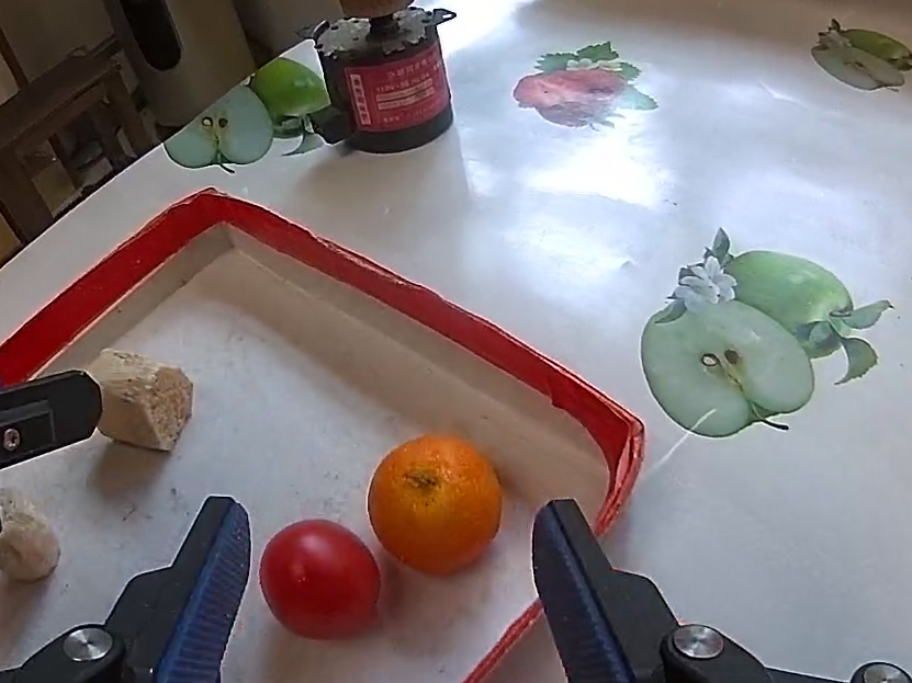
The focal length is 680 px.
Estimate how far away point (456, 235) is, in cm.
26.7
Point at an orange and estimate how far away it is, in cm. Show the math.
Location: (432, 492)
Edge pixels: (405, 443), (465, 564)
Apparent size = sqrt((465 - 405)^2 + (564 - 443)^2) = 135 px
Physical size ≈ 3.5 cm
Depth = focal length * physical size / apparent size = 680 * 3.5 / 135 = 17.6 cm
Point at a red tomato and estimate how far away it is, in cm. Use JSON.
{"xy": [316, 571], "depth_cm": 15.1}
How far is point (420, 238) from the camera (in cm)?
27.0
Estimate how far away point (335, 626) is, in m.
0.155
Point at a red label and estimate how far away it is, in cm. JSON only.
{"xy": [408, 91], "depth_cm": 29.3}
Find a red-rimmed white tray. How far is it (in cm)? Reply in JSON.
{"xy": [316, 359], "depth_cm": 23.4}
